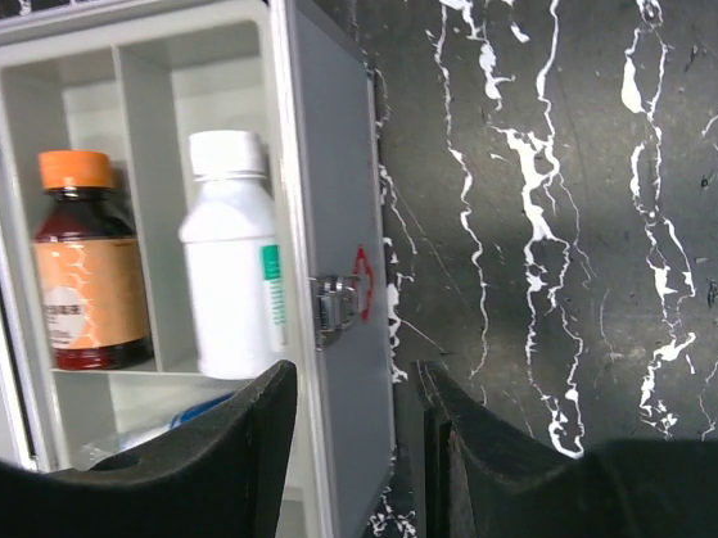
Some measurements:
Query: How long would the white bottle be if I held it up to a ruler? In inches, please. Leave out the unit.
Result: 3.9
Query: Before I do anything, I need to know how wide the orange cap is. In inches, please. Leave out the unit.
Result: 0.6
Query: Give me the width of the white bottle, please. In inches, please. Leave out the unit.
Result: 1.5
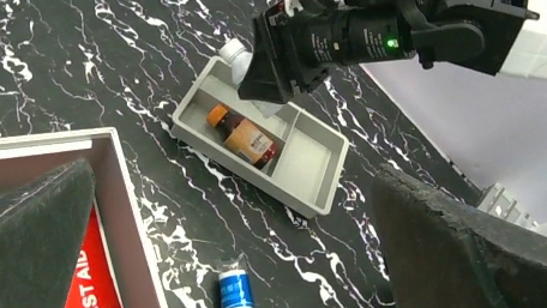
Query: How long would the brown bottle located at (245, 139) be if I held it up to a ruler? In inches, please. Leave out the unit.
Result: 3.9
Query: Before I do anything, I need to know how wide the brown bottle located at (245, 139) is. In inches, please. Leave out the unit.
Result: 1.8
